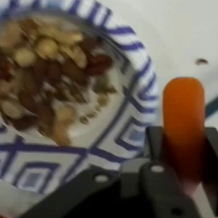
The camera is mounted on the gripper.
- the spot at (151, 22) distance from lens (centimetres): 25.4
- the spot at (12, 206) distance to camera (centimetres): 34.6
- measured depth of the spot at (200, 10) (centimetres): 24.8
- straight-line distance the spot at (12, 206) to the spot at (63, 181) (centimetres): 9.1
- the spot at (83, 197) camera distance (centimetres): 10.9
- the spot at (200, 10)–the spot at (138, 113) distance (centimetres): 7.7
